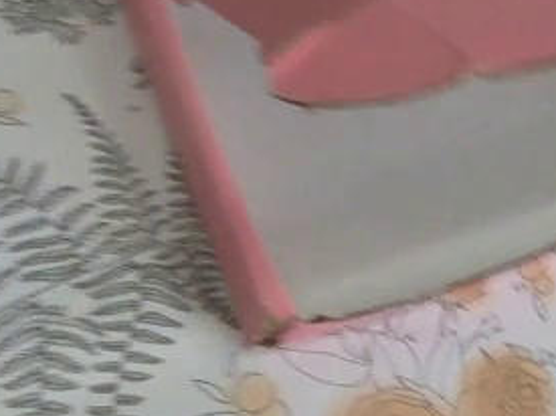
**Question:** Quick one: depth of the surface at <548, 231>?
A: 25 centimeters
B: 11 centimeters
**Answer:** A

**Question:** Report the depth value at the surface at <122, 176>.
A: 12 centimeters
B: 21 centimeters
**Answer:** B

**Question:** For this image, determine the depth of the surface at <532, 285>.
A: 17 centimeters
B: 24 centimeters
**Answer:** B

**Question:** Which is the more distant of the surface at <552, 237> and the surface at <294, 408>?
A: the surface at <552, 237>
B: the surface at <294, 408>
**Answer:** A

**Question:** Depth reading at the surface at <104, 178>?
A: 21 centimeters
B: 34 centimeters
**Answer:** A

